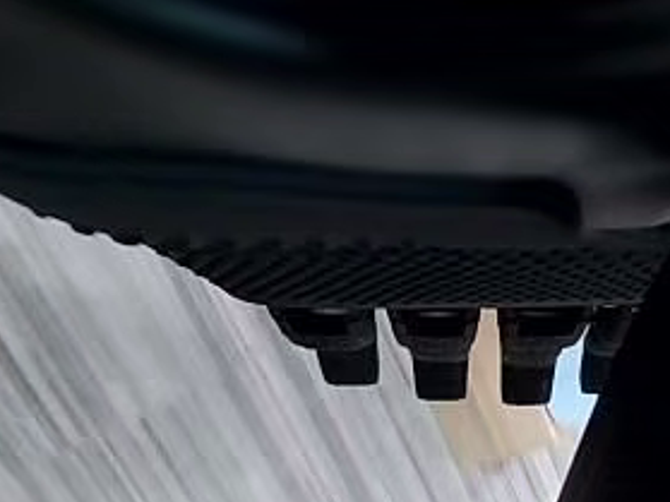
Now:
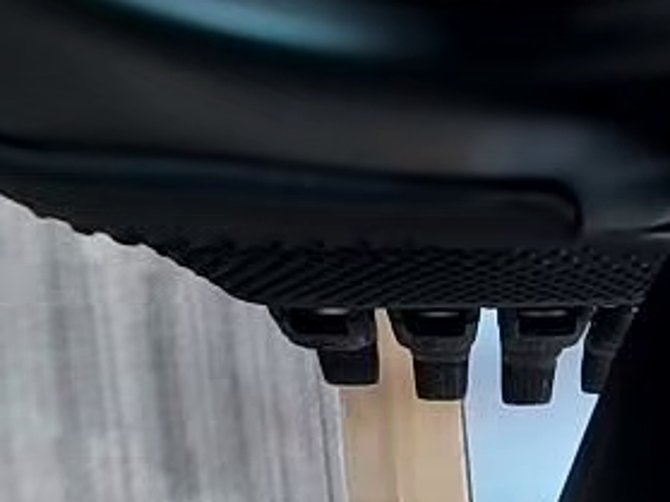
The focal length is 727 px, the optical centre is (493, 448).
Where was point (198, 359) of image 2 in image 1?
hidden
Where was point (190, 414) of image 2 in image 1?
hidden
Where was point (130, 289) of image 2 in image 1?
hidden
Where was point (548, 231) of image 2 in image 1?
on the gripper
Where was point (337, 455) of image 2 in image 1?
hidden
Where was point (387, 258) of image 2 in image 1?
on the gripper
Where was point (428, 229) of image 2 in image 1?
on the gripper
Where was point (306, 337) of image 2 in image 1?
on the gripper
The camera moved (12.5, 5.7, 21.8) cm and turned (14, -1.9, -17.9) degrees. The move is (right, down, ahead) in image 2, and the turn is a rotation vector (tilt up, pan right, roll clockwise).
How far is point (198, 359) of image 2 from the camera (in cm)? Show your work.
Same point in image 1: hidden, so can't triangulate
Depth ≈ 77.8 cm
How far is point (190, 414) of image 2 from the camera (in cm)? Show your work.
Same point in image 1: hidden, so can't triangulate
Depth ≈ 76.9 cm
